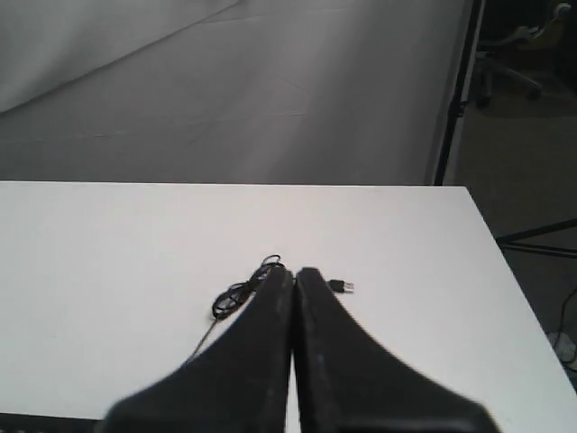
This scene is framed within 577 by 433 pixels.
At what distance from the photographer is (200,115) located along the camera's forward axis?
1085 mm

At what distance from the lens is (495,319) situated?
0.490 meters

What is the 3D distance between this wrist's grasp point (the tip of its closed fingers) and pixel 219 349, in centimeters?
4.8

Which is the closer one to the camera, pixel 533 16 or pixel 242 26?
pixel 242 26

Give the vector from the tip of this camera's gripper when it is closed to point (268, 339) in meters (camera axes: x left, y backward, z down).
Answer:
(0.005, 0.042, -0.009)

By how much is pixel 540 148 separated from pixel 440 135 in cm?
132.1

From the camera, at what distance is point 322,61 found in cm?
100.4

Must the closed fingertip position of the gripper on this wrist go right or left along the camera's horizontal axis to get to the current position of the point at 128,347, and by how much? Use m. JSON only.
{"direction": "left", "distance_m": 0.167}

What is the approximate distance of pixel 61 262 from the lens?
1.862 ft

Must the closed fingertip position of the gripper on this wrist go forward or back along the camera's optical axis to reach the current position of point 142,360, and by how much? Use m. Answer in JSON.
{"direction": "forward", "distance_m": 0.333}

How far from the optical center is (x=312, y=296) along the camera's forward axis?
0.318 feet

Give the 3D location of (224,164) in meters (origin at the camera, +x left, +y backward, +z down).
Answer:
(0.166, -1.154, -0.088)

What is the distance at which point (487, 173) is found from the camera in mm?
1945

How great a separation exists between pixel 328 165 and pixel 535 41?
2.415 metres

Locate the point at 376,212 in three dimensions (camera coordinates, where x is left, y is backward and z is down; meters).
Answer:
(-0.128, -0.644, 0.020)

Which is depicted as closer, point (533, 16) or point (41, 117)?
point (41, 117)

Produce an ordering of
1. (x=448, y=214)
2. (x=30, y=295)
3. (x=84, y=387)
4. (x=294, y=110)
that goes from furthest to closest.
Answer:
(x=294, y=110) → (x=448, y=214) → (x=30, y=295) → (x=84, y=387)

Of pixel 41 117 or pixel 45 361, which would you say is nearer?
pixel 45 361

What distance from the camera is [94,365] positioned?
449 millimetres

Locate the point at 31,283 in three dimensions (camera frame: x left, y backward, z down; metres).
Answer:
(0.308, -0.538, 0.102)

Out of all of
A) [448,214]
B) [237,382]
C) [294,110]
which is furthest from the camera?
[294,110]

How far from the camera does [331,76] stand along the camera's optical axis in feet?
3.351

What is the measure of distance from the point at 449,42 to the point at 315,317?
101.3 cm

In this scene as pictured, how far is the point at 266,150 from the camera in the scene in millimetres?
1128

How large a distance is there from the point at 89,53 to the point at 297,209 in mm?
661

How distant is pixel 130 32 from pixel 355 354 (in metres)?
1.037

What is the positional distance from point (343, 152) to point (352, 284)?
2.081ft
